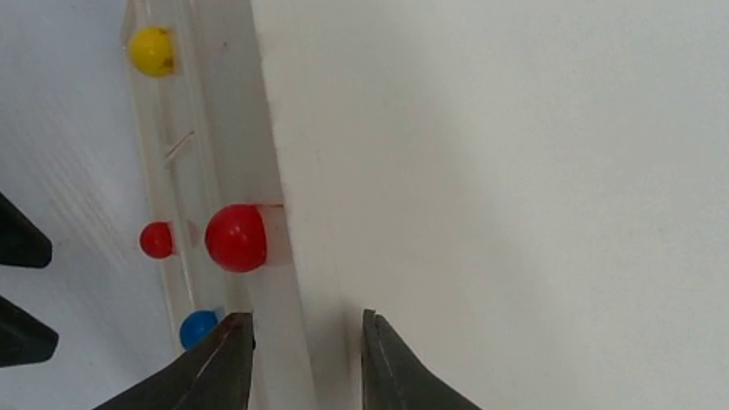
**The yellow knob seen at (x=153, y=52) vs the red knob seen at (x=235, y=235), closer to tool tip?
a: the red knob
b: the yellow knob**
a

